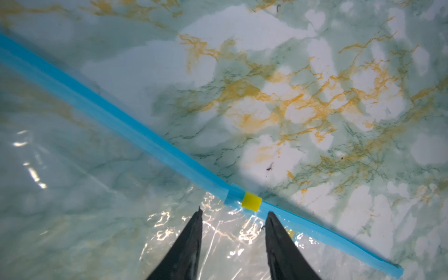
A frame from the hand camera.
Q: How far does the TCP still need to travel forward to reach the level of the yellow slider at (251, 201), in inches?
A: 1.0
